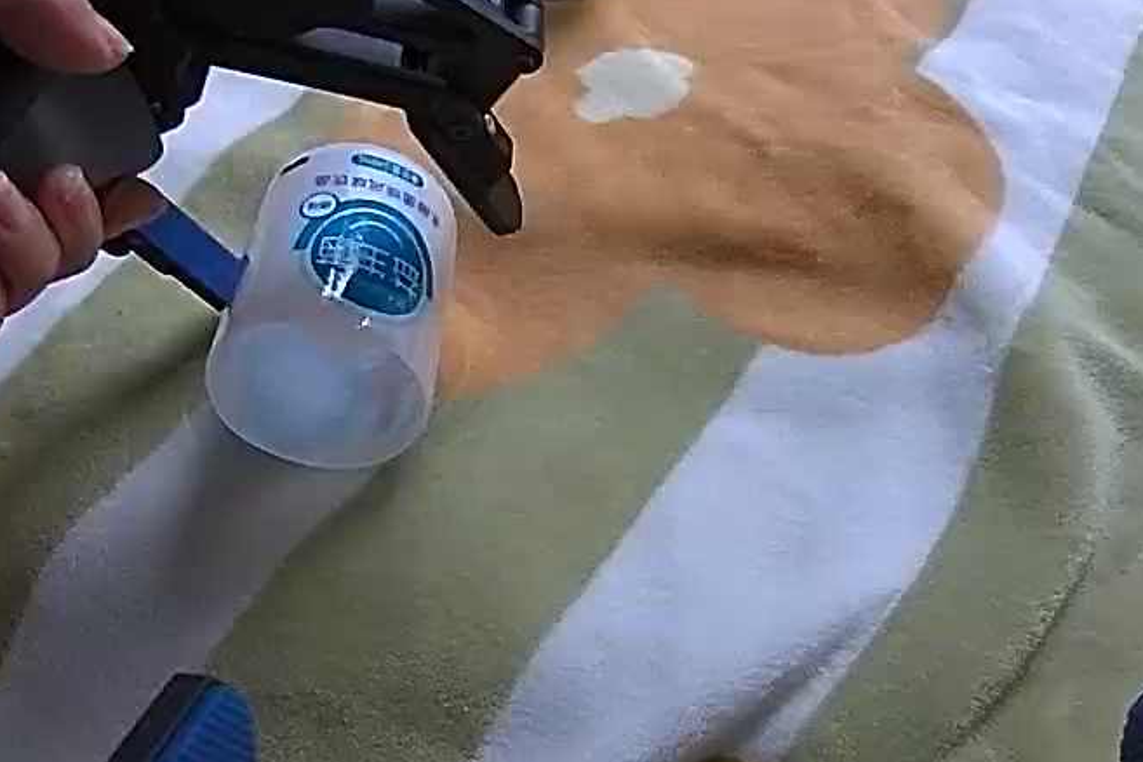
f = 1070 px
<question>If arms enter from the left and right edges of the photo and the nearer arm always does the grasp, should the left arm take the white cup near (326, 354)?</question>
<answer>yes</answer>
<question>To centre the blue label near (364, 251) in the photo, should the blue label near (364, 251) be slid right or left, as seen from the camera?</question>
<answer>right</answer>
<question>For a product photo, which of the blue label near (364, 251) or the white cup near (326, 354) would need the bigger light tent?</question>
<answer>the white cup</answer>
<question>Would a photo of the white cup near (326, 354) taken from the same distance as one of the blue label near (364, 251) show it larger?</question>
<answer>yes</answer>
